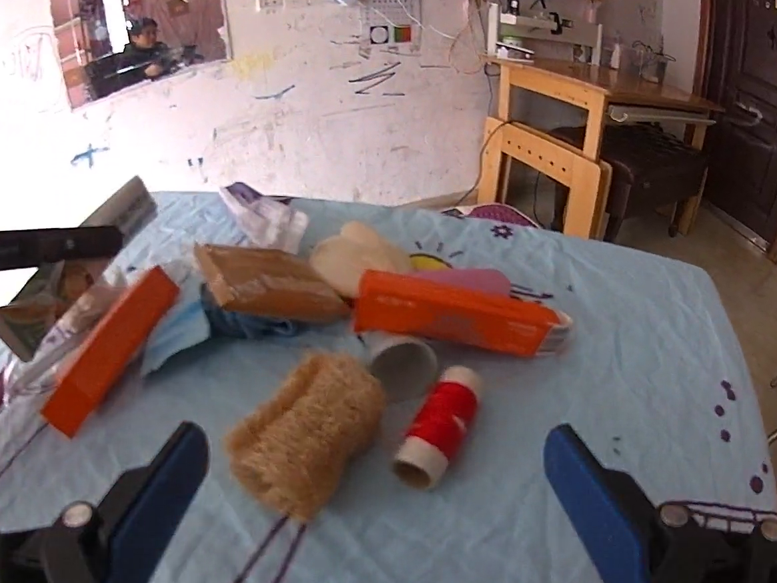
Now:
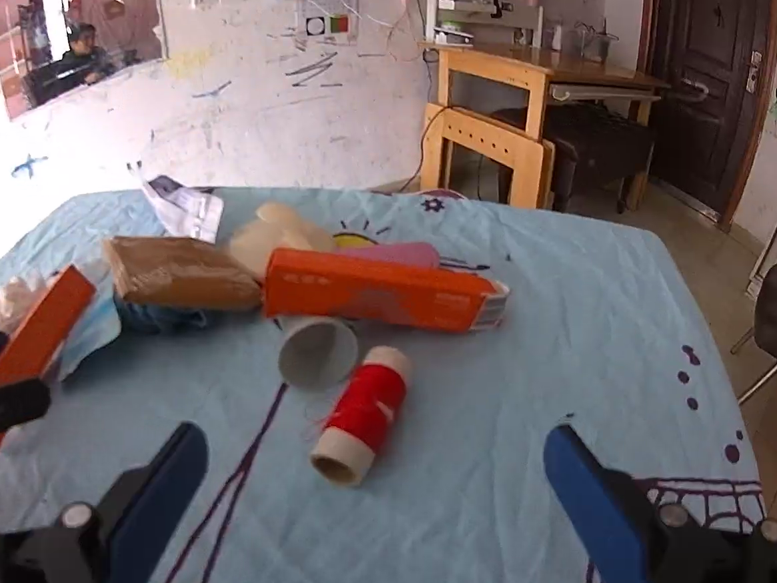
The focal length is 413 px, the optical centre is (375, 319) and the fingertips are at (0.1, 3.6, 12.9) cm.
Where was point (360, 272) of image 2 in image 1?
[442, 298]
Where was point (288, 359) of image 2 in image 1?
[375, 373]
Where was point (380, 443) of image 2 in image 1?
[453, 453]
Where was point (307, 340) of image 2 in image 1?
[393, 357]
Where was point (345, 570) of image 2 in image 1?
[414, 564]
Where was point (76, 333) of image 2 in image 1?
[160, 331]
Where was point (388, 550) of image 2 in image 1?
[453, 549]
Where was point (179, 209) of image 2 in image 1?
[262, 218]
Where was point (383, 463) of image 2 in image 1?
[455, 471]
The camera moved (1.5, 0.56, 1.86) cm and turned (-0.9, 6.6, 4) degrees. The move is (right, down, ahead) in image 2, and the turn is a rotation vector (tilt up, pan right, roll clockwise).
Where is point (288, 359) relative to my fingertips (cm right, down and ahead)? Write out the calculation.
Match in image 1: (375, 373)
Lens distortion: small
Without the rotation = (375, 373) rotated by (0.9, -6.6, -4) degrees = (331, 368)
Parallax in x = 331 - 288 = 43 px
Pixels from centre = 331 - 375 = -44 px
Depth = (focal length * move right - pixels from centre * move ahead) / parallax = (413 * 1.5 - (-44) * 1.86) / 43 = (619.5 - (-81.84)) / 43 = 701.34 / 43 = 16.3 cm
Right of the camera = (x - centre x) * depth / focal length = (288 - 375) * 16.3 / 413 = -3.4 cm
Down from the camera = (y - centre y) * depth / focal length = (359 - 319) * 16.3 / 413 = 1.6 cm
Offset = (right, down, depth) - fingertips = (-3.4, 1.6, 16.3) - (0.1, 3.6, 12.9) = (-3.5, -2.0, 3.4) cm
Between the fingers? no
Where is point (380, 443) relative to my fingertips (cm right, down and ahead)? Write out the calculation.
Match in image 1: (453, 453)
Lens distortion: too large to triangulate
Depth: about 14.1 cm
Right of the camera: about 0.2 cm
Down from the camera: about 4.4 cm
Offset = (right, down, depth) - fingertips = (0.2, 4.4, 14.1) - (0.1, 3.6, 12.9) = (0.1, 0.8, 1.2) cm
Between the fingers? maybe
